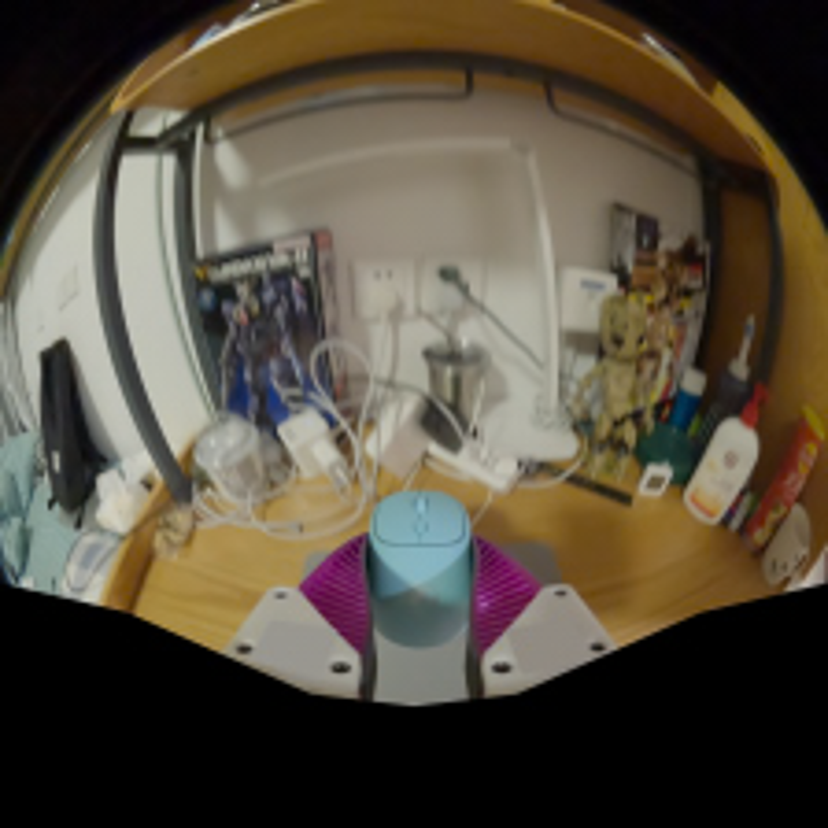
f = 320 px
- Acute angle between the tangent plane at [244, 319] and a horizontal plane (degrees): 90 degrees
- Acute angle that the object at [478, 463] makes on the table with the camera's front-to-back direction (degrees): 47 degrees
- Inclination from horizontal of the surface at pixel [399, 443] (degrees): 89 degrees
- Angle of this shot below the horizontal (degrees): 33 degrees
